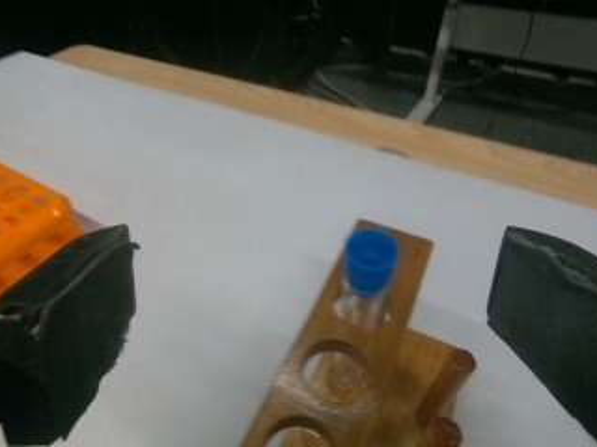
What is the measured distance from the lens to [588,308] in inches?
2.68

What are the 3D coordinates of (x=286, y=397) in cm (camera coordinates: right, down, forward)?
(-0.4, 5.6, 13.0)

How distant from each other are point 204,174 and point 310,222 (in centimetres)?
11.1

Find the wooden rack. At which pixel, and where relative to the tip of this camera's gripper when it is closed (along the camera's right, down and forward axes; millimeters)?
(360,371), offset (20, 44, 27)

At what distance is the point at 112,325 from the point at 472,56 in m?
2.164

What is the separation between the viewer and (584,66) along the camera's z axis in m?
1.417

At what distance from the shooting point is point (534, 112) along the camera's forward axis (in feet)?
5.490

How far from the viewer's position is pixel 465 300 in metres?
0.261

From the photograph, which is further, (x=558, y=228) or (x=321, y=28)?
(x=321, y=28)

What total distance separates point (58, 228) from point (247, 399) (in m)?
0.162

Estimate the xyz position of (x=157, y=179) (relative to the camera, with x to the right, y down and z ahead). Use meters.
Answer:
(-0.124, -0.039, 0.349)

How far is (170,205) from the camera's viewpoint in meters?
0.325

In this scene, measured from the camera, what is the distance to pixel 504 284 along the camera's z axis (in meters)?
0.085

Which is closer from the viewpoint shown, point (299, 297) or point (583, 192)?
point (299, 297)

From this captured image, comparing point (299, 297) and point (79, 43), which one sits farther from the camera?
point (79, 43)

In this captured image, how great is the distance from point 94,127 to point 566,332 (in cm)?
44.5

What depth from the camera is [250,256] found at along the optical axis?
0.939 ft

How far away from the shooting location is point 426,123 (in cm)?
161.3
